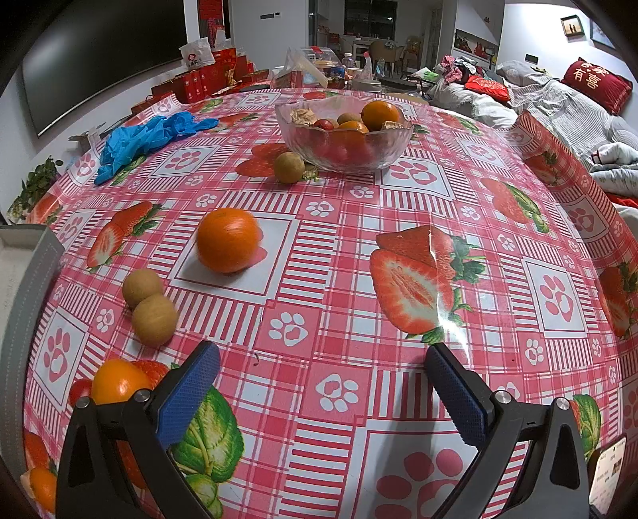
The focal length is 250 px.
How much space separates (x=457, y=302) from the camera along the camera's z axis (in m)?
0.129

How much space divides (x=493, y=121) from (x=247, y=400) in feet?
5.293

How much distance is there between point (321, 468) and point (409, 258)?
0.418 feet

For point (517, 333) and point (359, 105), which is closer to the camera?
point (517, 333)

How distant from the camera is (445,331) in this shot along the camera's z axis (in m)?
0.119

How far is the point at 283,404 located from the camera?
0.323 feet

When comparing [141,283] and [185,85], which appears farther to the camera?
[185,85]

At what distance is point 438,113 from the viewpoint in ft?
1.163

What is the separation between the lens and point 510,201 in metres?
0.198

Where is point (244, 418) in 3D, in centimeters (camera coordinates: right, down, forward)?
(-3.5, 6.6, 9.4)

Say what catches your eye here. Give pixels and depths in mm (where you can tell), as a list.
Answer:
- brown round fruit [288,168]: 180 mm
- smaller orange [118,379]
- glass bowl [388,153]

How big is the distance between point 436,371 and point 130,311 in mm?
178

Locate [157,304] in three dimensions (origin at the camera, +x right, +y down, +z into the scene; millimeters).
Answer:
(-81, 15, 102)

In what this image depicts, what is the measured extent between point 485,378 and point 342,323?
8.5 centimetres

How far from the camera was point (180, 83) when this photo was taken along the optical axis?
116.9 centimetres

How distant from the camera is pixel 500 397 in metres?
0.060

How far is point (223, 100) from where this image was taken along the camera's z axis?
38.9 cm
